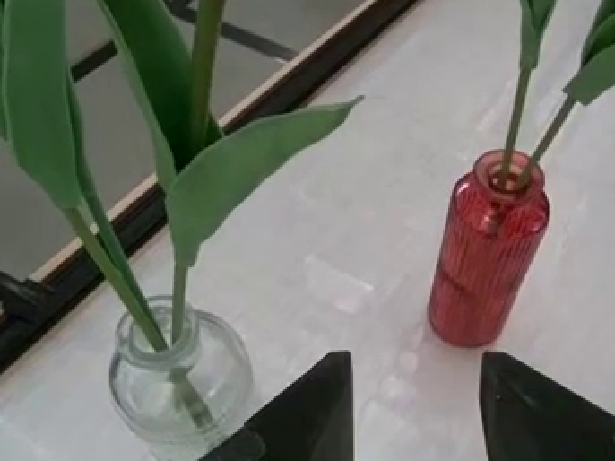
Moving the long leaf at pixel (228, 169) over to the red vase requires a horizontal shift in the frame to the right.
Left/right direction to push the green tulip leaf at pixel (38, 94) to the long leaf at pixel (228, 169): right.
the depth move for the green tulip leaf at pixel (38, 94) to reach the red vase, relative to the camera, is farther
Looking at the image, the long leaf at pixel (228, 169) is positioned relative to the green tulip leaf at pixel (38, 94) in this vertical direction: down.
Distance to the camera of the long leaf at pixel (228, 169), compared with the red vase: closer.
